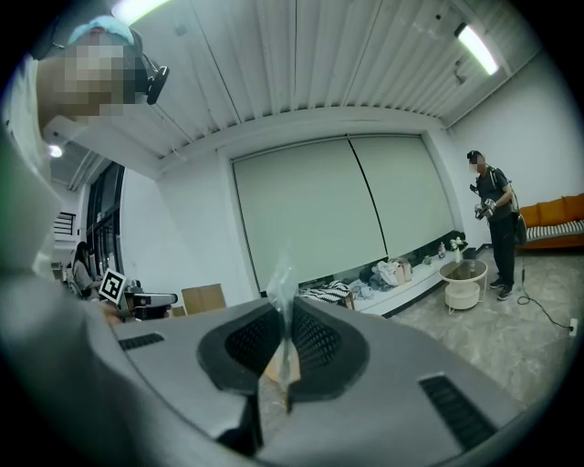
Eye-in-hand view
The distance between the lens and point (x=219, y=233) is 1.5 m.
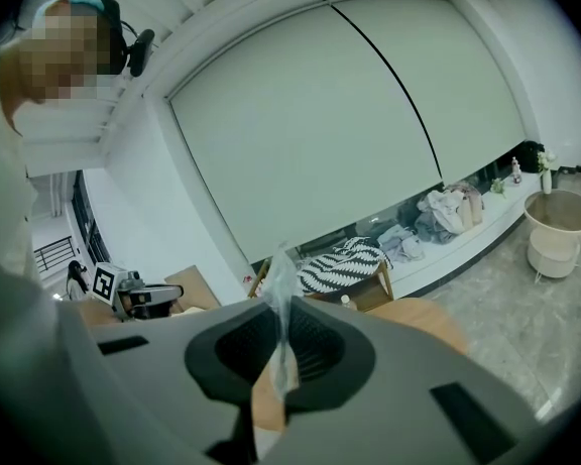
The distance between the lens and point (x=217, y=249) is 1.1 m.
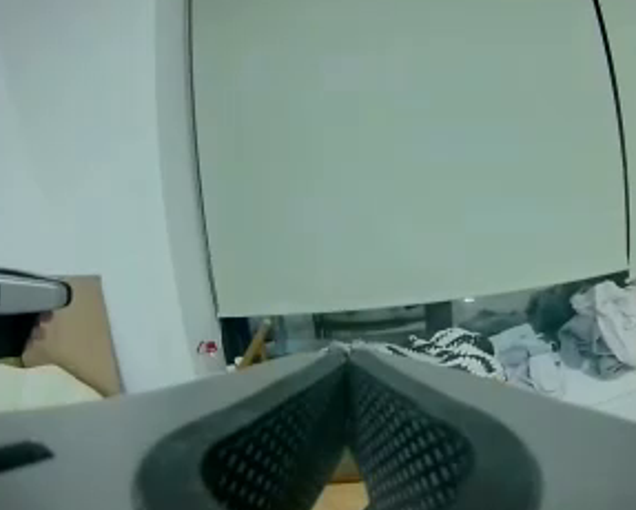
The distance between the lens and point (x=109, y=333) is 1.3 m.
